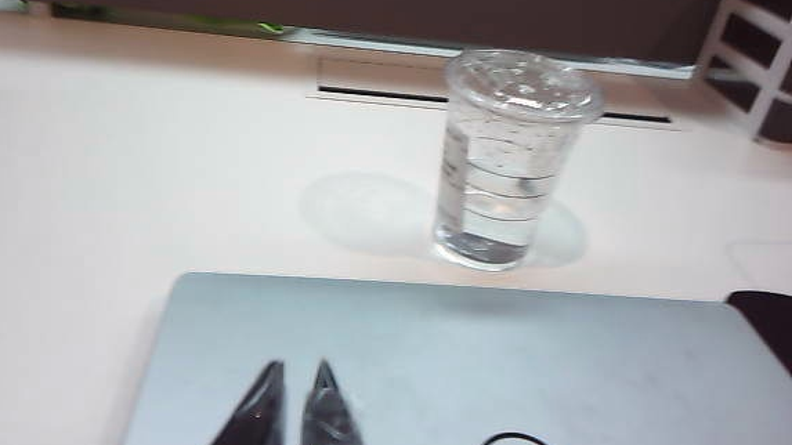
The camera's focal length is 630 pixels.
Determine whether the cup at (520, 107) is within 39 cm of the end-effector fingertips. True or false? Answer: true
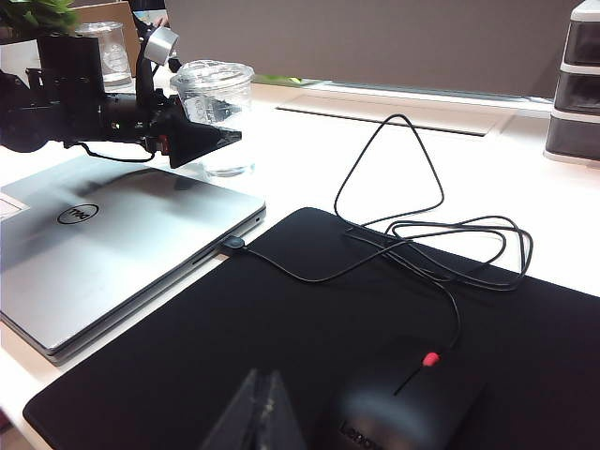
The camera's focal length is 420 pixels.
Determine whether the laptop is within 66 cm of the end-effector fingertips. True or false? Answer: true
